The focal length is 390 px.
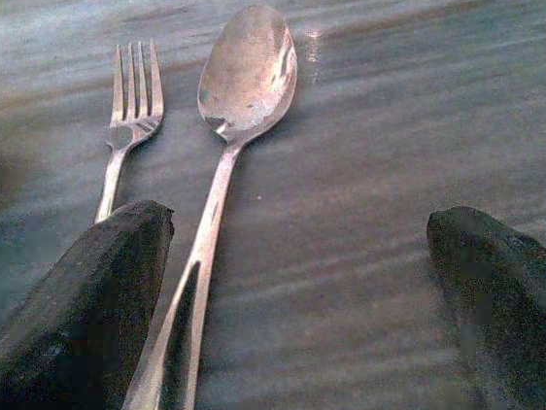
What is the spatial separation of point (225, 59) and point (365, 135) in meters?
0.069

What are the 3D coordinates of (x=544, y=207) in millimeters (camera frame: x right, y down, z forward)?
(75, 1, 107)

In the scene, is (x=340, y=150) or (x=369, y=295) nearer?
(x=369, y=295)

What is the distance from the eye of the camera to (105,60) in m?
0.202

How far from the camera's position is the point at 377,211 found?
11.5cm

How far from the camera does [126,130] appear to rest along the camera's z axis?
0.156 m

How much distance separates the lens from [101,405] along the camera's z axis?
0.213 feet

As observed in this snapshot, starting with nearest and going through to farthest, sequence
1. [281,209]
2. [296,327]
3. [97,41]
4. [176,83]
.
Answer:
[296,327] < [281,209] < [176,83] < [97,41]

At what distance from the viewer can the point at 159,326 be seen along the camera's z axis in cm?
10.0

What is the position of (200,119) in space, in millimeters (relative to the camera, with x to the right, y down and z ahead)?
(-29, -35, 156)

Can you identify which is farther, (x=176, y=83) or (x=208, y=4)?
(x=208, y=4)

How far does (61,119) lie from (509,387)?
0.185m

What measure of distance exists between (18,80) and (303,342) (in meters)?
0.204

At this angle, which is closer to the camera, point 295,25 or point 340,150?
point 340,150

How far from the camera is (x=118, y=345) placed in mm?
69

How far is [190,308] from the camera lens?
102 mm

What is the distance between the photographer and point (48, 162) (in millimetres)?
155

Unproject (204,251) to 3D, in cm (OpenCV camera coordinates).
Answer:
(-1.9, 1.3, 11.2)

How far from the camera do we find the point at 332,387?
3.47 inches

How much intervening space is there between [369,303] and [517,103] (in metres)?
0.093

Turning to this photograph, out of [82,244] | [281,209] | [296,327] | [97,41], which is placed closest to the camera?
[82,244]

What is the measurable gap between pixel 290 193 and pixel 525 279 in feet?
0.236

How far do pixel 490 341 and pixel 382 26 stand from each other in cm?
15.2
